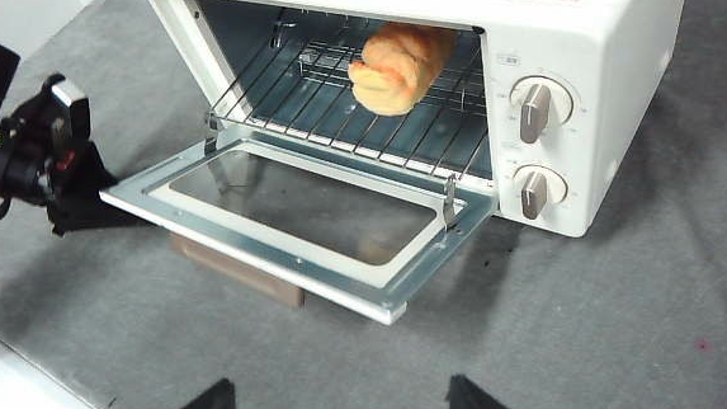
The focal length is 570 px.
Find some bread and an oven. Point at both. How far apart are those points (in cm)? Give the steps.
Bread: pixel (399, 65), depth ≈ 41.2 cm
Oven: pixel (609, 33), depth ≈ 29.0 cm
Difference in the image plane ≈ 9.7 cm
Depth difference = 41.2 - 29.0 = 12.2 cm
Straight-line distance = √(difference in the image plane² + depth difference²) = √(9.7² + 12.2²) = 15.6 cm
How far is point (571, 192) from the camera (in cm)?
38.8
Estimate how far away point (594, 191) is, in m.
0.39
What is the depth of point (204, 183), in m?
0.54
